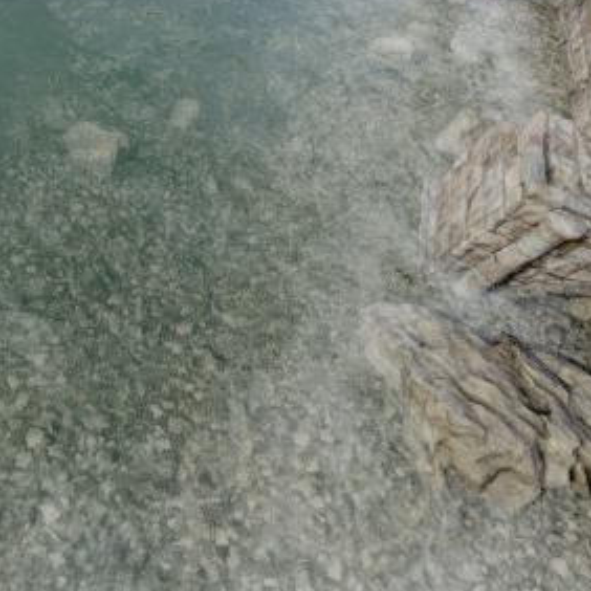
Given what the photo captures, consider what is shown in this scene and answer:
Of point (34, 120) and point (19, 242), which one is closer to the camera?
point (19, 242)

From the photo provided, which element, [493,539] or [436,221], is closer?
[493,539]

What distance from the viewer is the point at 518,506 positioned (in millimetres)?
11103

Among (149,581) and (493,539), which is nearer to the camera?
(149,581)

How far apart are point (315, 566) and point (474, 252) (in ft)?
18.1

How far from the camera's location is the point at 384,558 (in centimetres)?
1049

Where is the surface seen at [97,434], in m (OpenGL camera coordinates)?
(-2.92, -1.95, -10.02)

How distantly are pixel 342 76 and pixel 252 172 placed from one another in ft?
12.9

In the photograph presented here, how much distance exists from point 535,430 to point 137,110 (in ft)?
29.5

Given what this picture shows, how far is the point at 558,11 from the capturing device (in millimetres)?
17800

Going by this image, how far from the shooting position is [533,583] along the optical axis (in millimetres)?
10809

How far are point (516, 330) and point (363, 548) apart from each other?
4.71 metres

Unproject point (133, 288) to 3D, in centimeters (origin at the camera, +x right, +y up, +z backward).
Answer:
(-277, 16, -1127)

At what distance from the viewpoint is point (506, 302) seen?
1304cm

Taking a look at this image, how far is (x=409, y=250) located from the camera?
13.2 metres

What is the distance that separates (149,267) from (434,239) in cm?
527

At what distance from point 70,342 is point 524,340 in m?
7.73

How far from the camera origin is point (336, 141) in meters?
14.3

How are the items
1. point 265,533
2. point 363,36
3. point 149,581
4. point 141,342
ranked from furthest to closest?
point 363,36 → point 141,342 → point 265,533 → point 149,581

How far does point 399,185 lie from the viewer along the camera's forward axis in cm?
1402

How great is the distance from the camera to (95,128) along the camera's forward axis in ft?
40.4

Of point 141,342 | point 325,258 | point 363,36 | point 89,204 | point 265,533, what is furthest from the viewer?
point 363,36

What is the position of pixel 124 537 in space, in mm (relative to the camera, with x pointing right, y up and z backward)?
(-2353, -3129, -9583)
